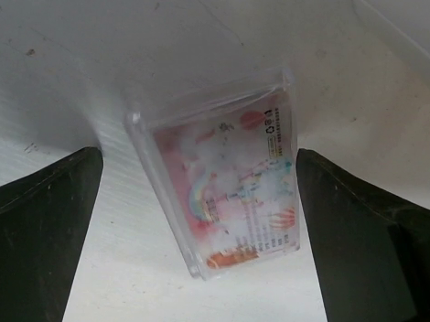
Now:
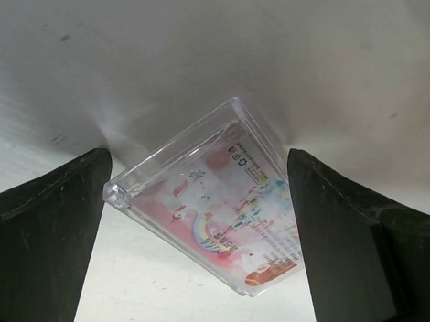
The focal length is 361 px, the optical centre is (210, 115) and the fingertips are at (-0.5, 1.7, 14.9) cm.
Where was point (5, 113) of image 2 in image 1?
out of view
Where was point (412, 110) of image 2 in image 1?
[370, 112]
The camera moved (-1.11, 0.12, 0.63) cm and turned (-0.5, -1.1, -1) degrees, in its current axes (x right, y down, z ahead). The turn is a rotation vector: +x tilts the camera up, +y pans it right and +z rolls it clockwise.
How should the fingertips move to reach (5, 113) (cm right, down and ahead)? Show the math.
In image 1: out of view, so can't triangulate
Depth ≈ 13.3 cm
Right of the camera = (x - centre x) × depth / focal length = (5 - 210) × 13.3 / 361 = -7.6 cm
Down from the camera = (y - centre y) × depth / focal length = (113 - 115) × 13.3 / 361 = -0.1 cm
Offset = (right, down, depth) - fingertips = (-7.6, -0.1, 13.3) - (-0.5, 1.7, 14.9) = (-7.1, -1.8, -1.6) cm
If I closed now, would that point be between the fingertips? no
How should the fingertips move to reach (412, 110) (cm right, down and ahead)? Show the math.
In image 1: (370, 112)
Lens distortion: small
With the camera's turn undone = (370, 112) rotated by (0.5, 1.1, 1) degrees = (378, 112)
Parallax in x = 378 - 412 = -34 px
Pixels from centre = 378 - 210 = 168 px
Depth = (focal length × move right - pixels from centre × move ahead) / parallax = (361 × (-1.11) - 168 × 0.63) / (-34) = (-400.71 - 105.84) / (-34) = -506.55 / (-34) = 14.9 cm
Right of the camera = (x - centre x) × depth / focal length = (412 - 210) × 14.9 / 361 = 8.3 cm
Down from the camera = (y - centre y) × depth / focal length = (110 - 115) × 14.9 / 361 = -0.2 cm
Offset = (right, down, depth) - fingertips = (8.3, -0.2, 14.9) - (-0.5, 1.7, 14.9) = (8.8, -1.9, 0.0) cm
If I closed now, would that point be between the fingertips? no
